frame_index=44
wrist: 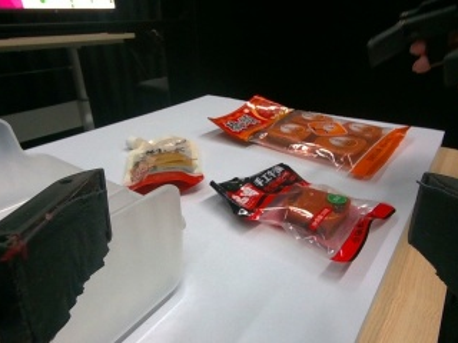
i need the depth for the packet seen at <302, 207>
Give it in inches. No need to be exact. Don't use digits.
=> Eleven inches
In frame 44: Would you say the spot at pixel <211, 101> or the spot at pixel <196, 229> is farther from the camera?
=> The spot at pixel <211, 101>
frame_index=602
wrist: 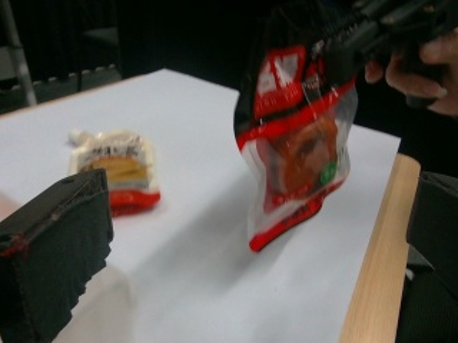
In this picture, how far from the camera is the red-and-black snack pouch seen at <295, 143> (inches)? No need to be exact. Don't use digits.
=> Eight inches
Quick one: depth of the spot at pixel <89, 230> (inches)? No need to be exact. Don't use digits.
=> Three inches
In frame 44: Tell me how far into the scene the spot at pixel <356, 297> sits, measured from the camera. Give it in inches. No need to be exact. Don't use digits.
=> Eight inches
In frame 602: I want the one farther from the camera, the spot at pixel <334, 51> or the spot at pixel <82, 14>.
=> The spot at pixel <82, 14>
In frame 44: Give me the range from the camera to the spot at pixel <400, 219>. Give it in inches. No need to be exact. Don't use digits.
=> Twelve inches
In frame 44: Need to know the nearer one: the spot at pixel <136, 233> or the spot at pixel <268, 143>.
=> The spot at pixel <136, 233>
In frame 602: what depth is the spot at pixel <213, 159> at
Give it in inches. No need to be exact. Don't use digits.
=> Sixteen inches
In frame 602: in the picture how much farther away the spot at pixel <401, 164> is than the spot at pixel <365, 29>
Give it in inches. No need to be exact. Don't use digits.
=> Twelve inches
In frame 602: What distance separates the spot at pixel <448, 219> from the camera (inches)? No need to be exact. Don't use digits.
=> Three inches
